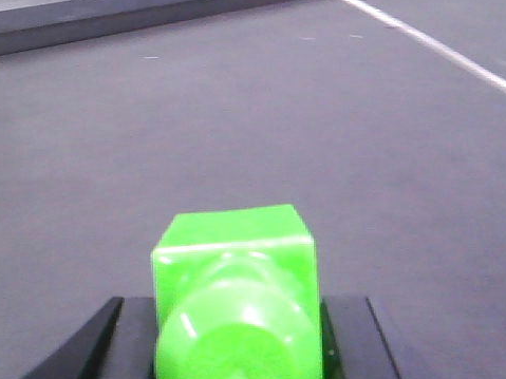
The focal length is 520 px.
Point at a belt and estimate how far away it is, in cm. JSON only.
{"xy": [226, 110], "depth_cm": 81.9}
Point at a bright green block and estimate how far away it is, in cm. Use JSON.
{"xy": [237, 258], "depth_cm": 10.1}
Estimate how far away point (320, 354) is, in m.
0.092
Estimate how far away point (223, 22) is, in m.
1.064
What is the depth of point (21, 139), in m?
0.747
